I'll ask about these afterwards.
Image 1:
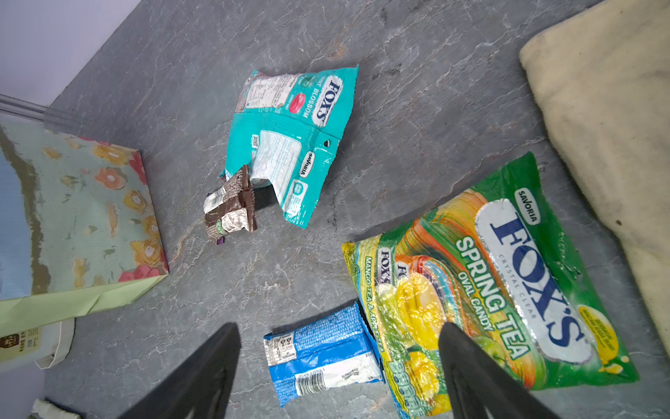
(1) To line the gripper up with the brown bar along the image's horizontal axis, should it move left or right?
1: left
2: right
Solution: 1
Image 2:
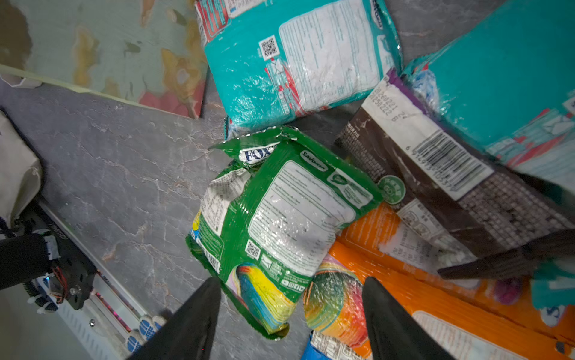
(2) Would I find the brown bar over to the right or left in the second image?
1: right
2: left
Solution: 1
